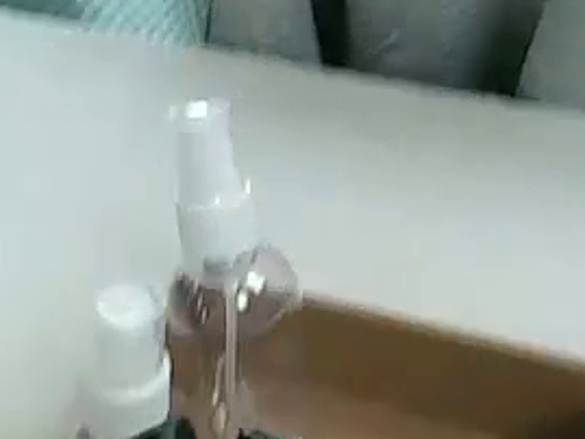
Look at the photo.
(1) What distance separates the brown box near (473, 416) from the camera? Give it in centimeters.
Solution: 34.1 cm
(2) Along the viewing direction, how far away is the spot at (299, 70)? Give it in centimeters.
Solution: 50.8 cm
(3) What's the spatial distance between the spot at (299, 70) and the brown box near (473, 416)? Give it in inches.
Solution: 9.0 in
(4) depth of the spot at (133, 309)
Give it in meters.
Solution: 0.213 m
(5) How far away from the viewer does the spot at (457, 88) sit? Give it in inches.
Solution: 20.0 in
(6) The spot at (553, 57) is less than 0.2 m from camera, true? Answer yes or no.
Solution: no
